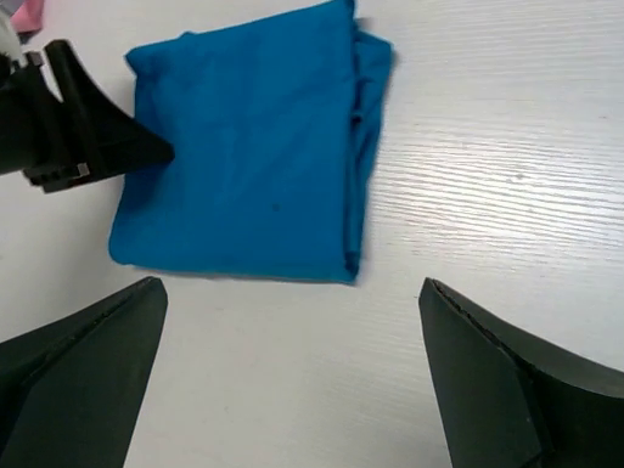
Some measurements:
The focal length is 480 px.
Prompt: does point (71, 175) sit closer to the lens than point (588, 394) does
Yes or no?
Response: no

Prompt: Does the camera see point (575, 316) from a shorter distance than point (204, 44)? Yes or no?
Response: yes

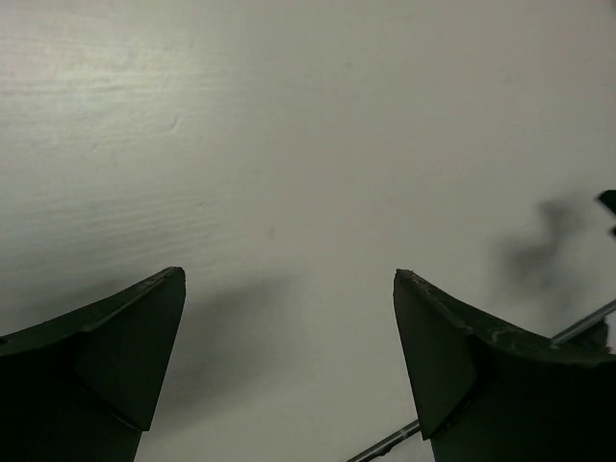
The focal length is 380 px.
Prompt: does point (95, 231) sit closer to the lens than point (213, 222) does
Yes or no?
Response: yes

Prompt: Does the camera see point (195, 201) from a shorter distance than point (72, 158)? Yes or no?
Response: no

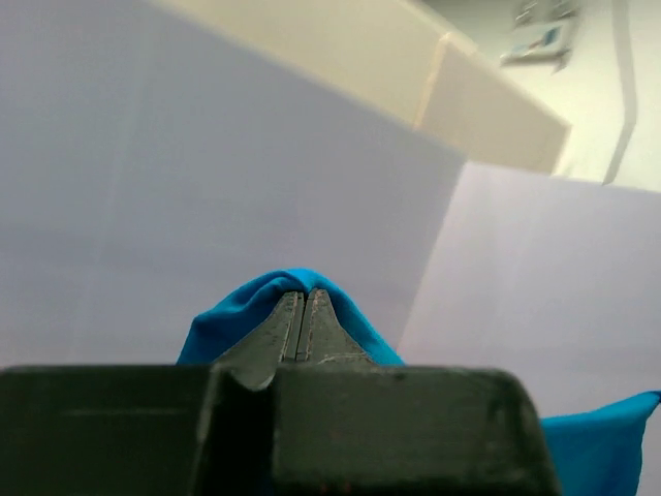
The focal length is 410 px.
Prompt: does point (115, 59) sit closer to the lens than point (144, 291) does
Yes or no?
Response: yes

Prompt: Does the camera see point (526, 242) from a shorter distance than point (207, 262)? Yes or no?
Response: no

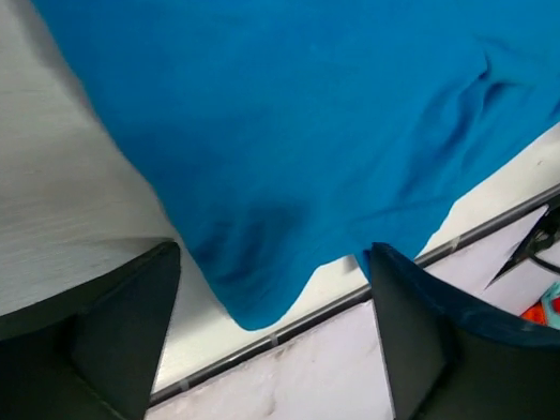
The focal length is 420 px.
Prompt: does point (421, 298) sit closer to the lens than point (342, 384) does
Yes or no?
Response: yes

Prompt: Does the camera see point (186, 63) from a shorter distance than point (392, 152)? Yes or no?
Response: yes

